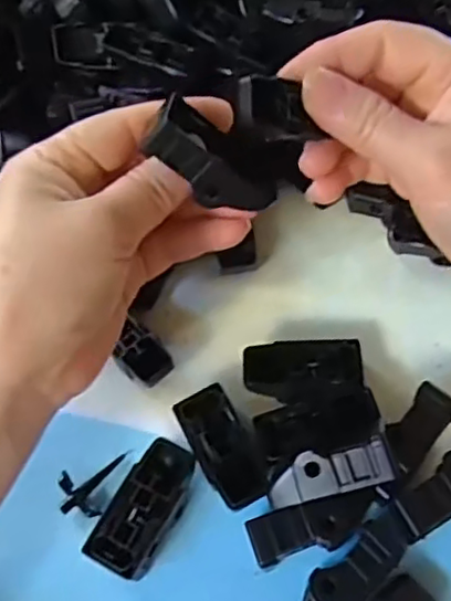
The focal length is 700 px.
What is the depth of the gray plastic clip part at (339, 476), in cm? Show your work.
Edges: (270, 491), (391, 462)
Real size ≈ 4.5 cm
Size in pixels = sqrt((391 - 270)^2 + (491 - 462)^2) = 124 px
Distance from the camera = focal length * real size / size in pixels = 700 * 4.5 / 124 = 25.4 cm
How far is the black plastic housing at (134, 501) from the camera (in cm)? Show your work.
Edges: (180, 446), (108, 570)
Real size ≈ 5.5 cm
Size in pixels = sqrt((180 - 108)^2 + (570 - 446)^2) = 143 px
Distance from the camera = focal length * real size / size in pixels = 700 * 5.5 / 143 = 26.9 cm
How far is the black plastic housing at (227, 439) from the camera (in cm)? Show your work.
Edges: (198, 391), (253, 502)
Real size ≈ 4.9 cm
Size in pixels = sqrt((253 - 198)^2 + (502 - 391)^2) = 124 px
Distance from the camera = focal length * real size / size in pixels = 700 * 4.9 / 124 = 27.7 cm
